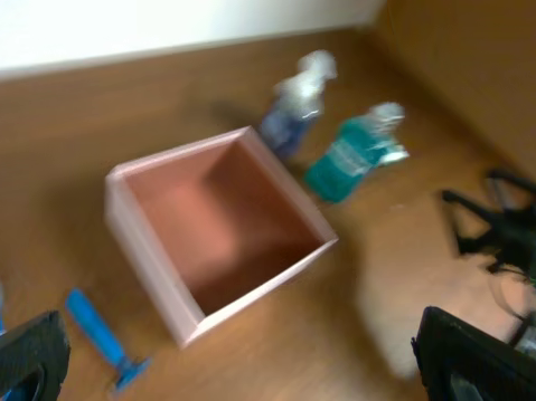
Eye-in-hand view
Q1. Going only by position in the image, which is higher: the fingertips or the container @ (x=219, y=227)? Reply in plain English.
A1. The container @ (x=219, y=227) is higher in the image.

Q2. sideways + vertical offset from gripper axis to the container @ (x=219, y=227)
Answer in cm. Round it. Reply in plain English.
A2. Go 3cm to the left and 18cm down.

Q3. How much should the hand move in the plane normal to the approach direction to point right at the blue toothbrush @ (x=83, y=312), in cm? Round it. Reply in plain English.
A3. Move 17cm to the left and 20cm down.

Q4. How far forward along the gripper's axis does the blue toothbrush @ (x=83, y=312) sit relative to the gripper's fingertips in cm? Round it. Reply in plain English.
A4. Looks like 22cm.

